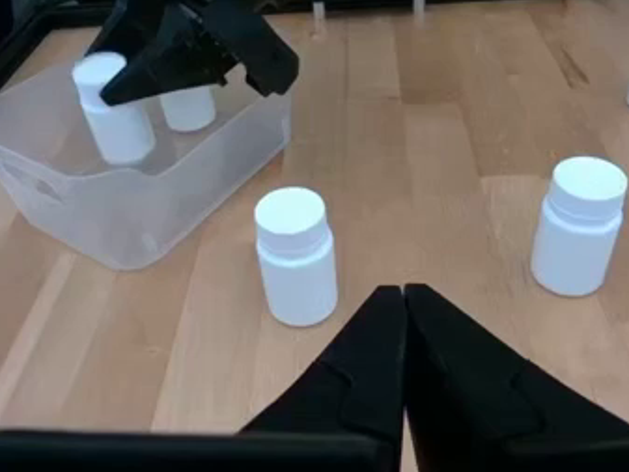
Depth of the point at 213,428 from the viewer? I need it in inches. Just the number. 11.7
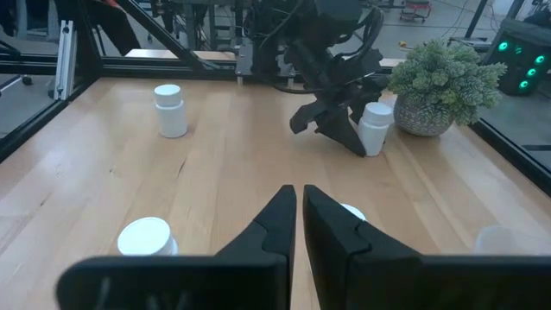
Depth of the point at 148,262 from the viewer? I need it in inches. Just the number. 1.4
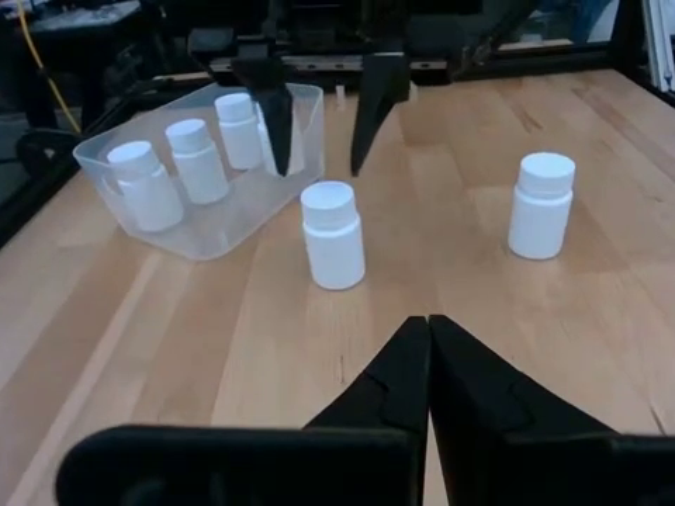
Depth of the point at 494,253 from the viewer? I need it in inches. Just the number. 13.5
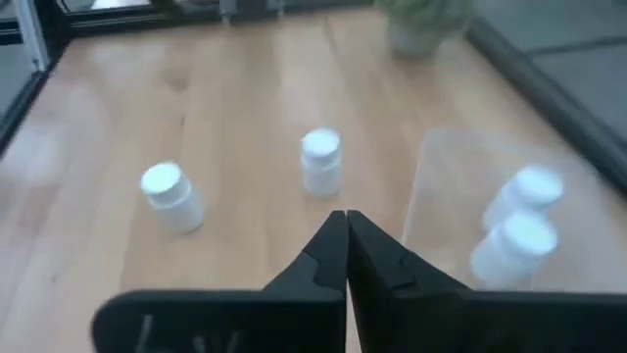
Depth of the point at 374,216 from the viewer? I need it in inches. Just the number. 13.2
